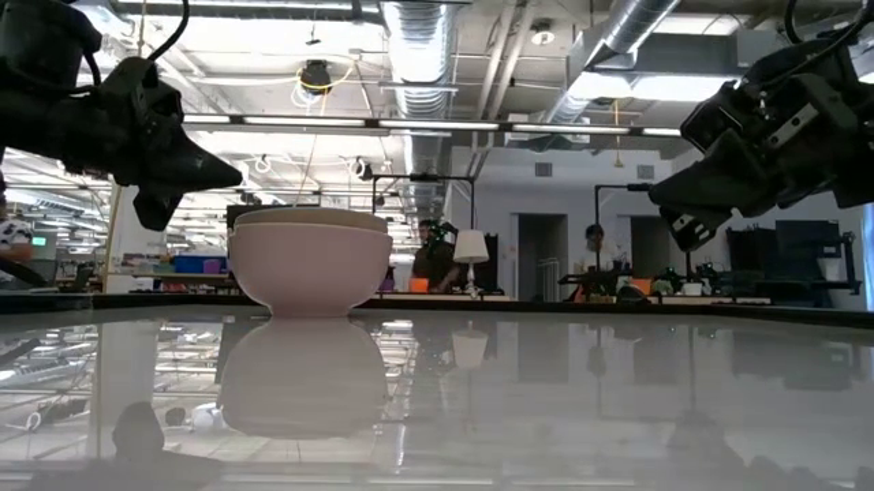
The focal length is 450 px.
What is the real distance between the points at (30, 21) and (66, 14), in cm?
2.7
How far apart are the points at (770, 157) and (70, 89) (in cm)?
61.8
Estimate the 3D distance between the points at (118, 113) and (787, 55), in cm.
56.6
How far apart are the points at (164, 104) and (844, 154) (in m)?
0.623
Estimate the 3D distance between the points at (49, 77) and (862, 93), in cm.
71.1
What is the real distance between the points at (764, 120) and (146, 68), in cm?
51.4
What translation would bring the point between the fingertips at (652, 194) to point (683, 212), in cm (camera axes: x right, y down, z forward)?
3.1, 1.4, 1.0
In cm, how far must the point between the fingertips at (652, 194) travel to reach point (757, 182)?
7.3
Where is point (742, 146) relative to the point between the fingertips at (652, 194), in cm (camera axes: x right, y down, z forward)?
6.2, -3.5, -1.7
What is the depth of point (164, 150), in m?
0.413
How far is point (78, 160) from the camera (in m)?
0.400
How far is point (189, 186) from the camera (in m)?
0.430
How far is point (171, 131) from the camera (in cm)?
41.7
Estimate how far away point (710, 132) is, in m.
0.408
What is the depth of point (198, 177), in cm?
43.0
